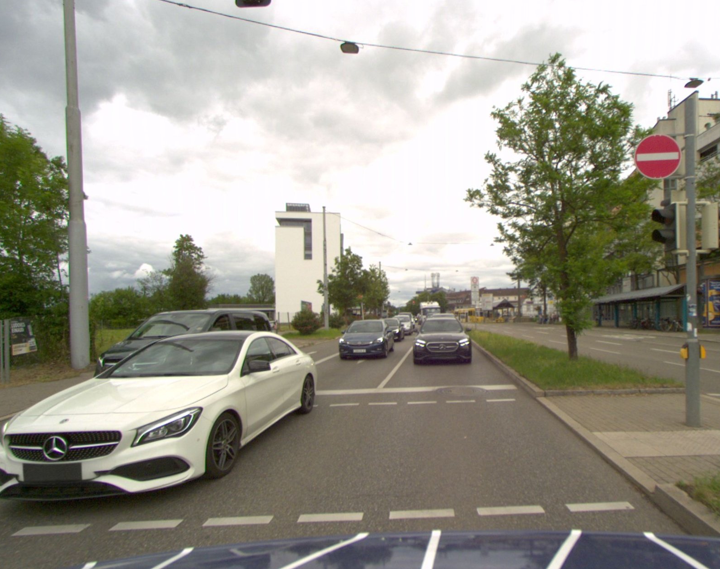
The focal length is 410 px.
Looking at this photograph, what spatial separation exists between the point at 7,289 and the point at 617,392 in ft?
50.2

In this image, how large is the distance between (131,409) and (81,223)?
11.0 metres

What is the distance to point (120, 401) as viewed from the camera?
4.51 m

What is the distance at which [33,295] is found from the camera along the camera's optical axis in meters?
13.4

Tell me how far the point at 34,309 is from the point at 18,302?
1.32 feet

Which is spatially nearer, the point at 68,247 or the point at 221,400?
the point at 221,400

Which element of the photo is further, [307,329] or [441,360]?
[307,329]

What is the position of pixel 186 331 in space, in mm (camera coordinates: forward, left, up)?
(10793, 3982, -1184)

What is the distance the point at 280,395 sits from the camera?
229 inches

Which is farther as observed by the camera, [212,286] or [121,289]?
[212,286]

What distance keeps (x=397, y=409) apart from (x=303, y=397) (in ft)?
5.51

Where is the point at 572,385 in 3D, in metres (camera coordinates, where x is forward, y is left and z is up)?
(7.23, -4.13, -1.92)

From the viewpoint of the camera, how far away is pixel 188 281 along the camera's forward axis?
6773 centimetres

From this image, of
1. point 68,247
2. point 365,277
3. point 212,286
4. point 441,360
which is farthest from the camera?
point 212,286

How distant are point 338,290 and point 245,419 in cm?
4004

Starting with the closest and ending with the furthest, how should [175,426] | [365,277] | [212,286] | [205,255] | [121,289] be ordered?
[175,426] < [365,277] < [121,289] < [212,286] < [205,255]

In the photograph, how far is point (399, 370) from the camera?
1247 cm

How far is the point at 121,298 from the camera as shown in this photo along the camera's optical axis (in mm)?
60048

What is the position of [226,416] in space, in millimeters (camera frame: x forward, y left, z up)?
(4463, 1308, -1364)

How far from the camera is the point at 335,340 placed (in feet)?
93.7

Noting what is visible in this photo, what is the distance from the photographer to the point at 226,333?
35.1ft

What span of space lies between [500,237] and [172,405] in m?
10.3

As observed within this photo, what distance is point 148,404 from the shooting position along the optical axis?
171 inches
